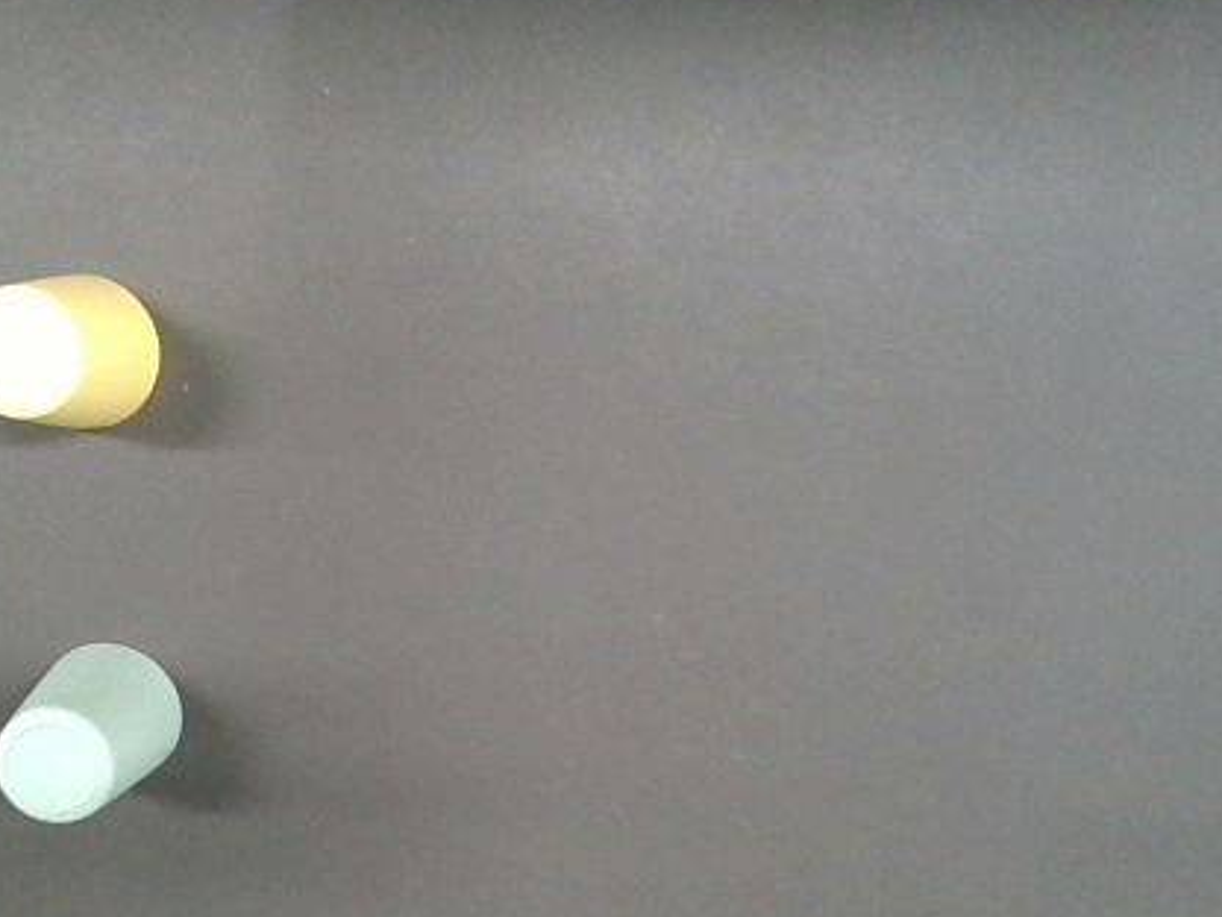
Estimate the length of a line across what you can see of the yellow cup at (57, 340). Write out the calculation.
Real size ≈ 6.6 cm
Opposite edges: (57, 277), (57, 424)
Size in the image = 424 − 277 = 147 px
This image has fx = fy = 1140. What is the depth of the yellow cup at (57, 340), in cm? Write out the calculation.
Depth = focal length × real size ÷ size in the image = 1140 × 6.6 ÷ 147 = 51.2 cm
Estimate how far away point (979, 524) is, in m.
0.578
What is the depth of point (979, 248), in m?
0.552
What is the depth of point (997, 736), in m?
0.599
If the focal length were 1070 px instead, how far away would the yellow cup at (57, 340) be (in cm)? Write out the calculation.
Depth = focal length × real size ÷ size in the image = 1070 × 6.6 ÷ 147 = 48.0 cm
